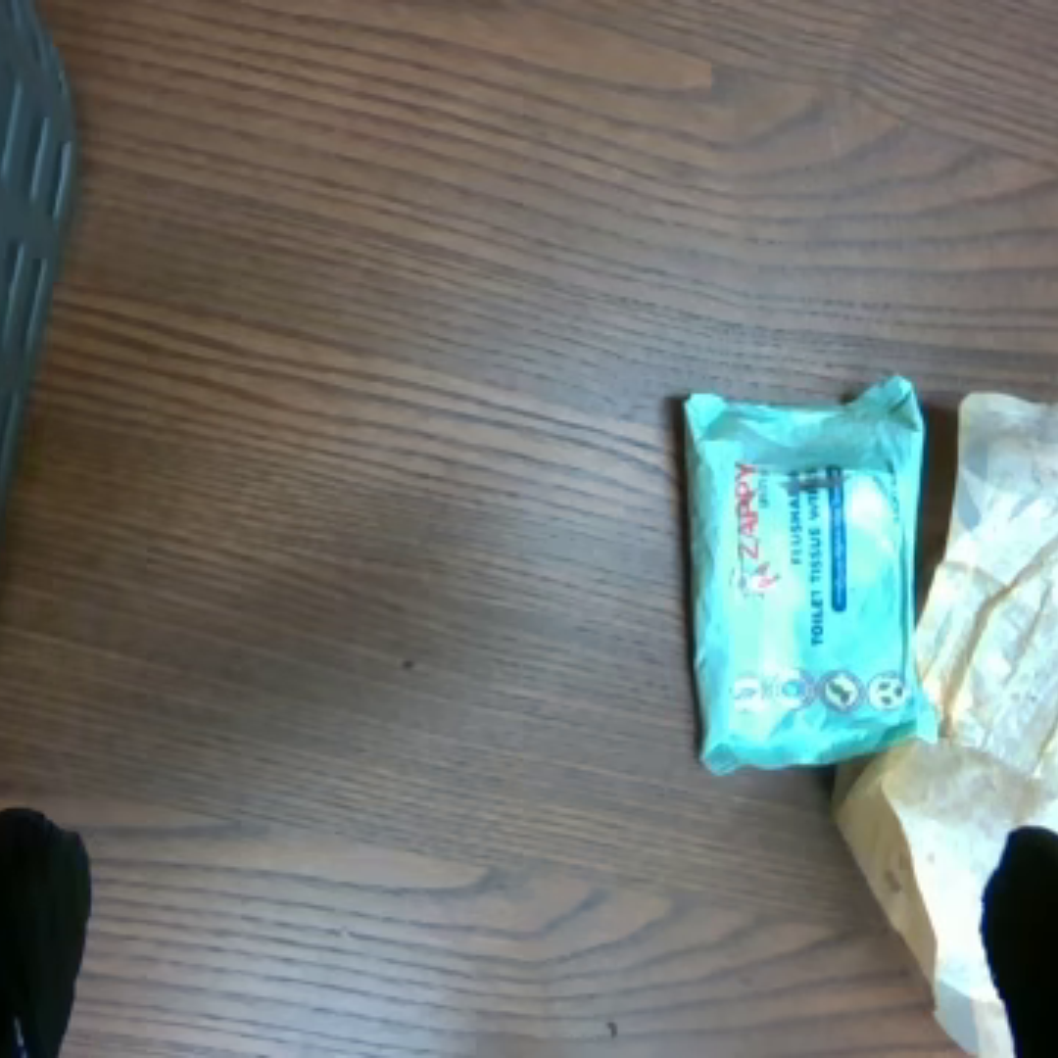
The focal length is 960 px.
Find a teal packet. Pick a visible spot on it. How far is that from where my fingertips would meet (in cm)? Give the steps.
Where the fingertips would meet: pixel (519, 870), depth ≈ 9.5 cm
Teal packet: pixel (800, 471), depth ≈ 30.9 cm
Ahead = object depth - fingertip depth = 30.9 - 9.5 = 21.4 cm
Right of the fingertips ≈ 8.9 cm
Down from the fingertips ≈ -5.4 cm
Total distance = sqrt(ahead^2 + right^2 + down^2) = sqrt(21.4^2 + 8.9^2 + (-5.4)^2) = 23.8 cm
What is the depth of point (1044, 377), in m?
0.341
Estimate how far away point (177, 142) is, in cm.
30.2
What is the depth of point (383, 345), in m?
0.314
